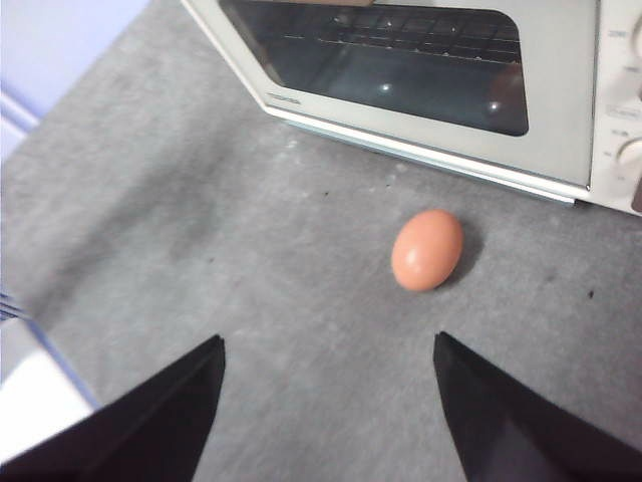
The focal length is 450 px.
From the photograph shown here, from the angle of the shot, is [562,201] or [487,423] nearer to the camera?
[487,423]

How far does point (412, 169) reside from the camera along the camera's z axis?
37.3 cm

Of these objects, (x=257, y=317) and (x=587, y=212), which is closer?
(x=587, y=212)

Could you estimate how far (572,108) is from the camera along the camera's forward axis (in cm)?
22.3

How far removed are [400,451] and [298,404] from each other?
0.254 feet

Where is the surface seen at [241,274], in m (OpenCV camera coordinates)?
(-0.076, 0.031, 0.394)

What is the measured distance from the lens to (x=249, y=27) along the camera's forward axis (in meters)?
0.36

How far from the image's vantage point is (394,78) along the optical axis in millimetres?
387

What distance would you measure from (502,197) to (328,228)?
0.14 m

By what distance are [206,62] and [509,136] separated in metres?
0.44

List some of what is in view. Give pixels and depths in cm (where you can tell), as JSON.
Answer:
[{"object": "grey table", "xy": [200, 200], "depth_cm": 46.2}, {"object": "wire rack", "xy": [422, 36]}, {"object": "egg", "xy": [426, 250], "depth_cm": 29.2}]

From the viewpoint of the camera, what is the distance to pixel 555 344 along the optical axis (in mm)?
270

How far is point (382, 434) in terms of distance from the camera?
284mm

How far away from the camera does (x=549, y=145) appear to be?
25.6 cm

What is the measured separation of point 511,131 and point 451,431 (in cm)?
21.0

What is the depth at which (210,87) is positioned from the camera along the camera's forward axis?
1.818 ft

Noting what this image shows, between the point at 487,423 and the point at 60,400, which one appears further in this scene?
the point at 60,400

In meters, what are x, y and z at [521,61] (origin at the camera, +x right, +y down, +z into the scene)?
(0.094, -0.087, 0.223)
